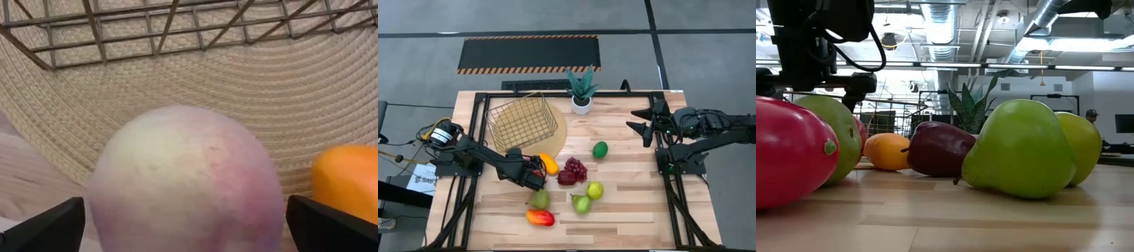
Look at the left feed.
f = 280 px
the orange mango at pixel (375,192) relative to the jaws, all three axes please
(A) right by 0.077 m, up by 0.004 m and forward by 0.006 m (B) left by 0.077 m, up by 0.004 m and forward by 0.006 m
A
Determine whether the pink peach at pixel (185,201) is within 0.03 m of the end-effector fingertips.
(A) No (B) Yes
B
